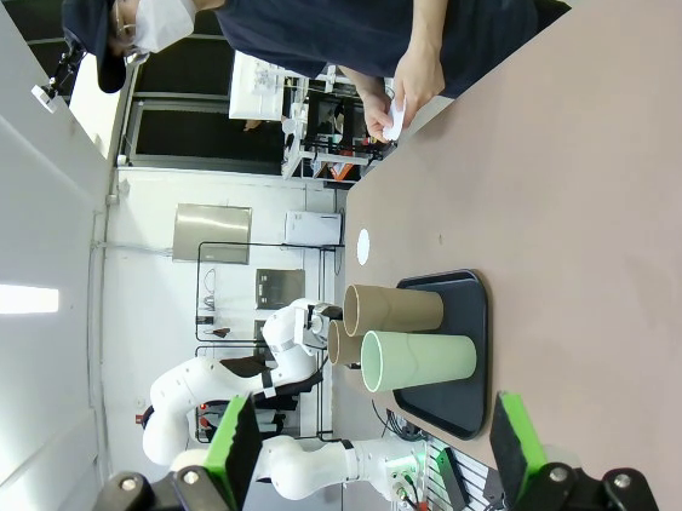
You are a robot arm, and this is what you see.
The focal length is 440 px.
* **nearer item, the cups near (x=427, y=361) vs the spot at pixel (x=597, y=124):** The spot at pixel (x=597, y=124).
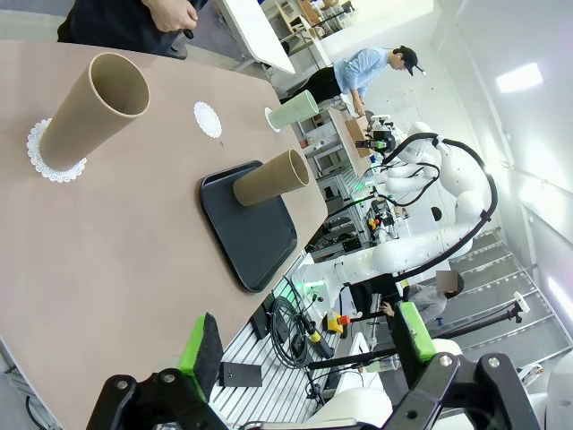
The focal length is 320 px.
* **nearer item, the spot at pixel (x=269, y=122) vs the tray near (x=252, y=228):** The tray near (x=252, y=228).
